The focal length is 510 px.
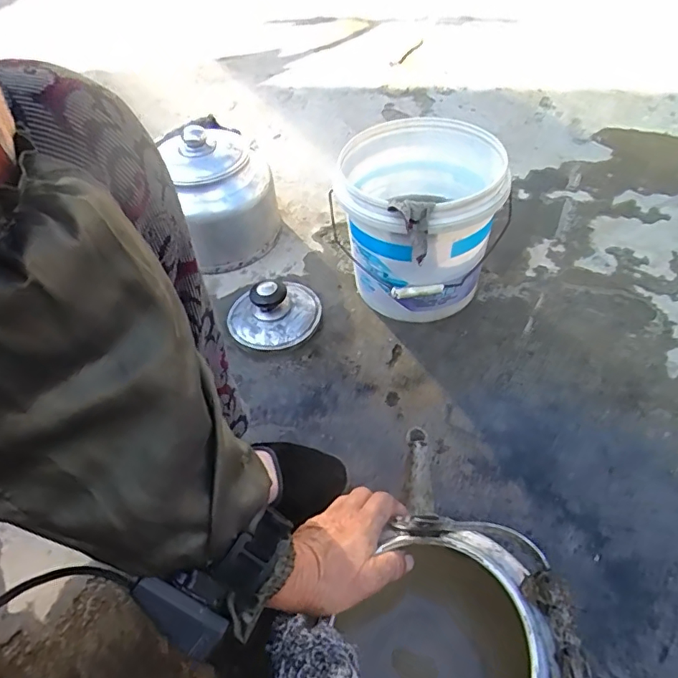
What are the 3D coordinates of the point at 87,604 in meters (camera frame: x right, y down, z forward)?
(-0.254, 0.268, 0.518)

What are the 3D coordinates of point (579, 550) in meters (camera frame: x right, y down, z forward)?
(0.242, 0.213, 0.516)

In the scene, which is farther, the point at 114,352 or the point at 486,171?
the point at 486,171

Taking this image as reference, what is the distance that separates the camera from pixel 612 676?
444 millimetres

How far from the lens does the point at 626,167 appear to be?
949 millimetres

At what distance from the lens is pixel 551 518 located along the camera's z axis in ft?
1.763

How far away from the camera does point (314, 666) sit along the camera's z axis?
0.319m

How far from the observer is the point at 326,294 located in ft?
2.563

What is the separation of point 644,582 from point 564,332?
1.003 ft

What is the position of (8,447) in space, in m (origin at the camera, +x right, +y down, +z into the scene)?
(-0.145, 0.048, 0.225)

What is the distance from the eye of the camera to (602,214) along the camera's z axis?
855mm

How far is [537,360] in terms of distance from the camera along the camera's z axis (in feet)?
2.146

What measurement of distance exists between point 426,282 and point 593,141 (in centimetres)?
60.7

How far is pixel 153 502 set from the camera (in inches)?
10.55

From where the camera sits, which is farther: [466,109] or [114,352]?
[466,109]

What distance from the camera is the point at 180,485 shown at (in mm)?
278

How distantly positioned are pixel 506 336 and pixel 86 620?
22.96 inches

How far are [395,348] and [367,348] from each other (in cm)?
3.9

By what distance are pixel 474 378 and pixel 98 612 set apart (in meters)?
0.487

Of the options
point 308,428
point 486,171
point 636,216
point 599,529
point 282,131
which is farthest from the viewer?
point 282,131

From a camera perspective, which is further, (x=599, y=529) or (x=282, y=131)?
(x=282, y=131)

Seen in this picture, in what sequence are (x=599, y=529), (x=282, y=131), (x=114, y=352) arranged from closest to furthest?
1. (x=114, y=352)
2. (x=599, y=529)
3. (x=282, y=131)

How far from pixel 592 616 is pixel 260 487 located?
0.360 meters
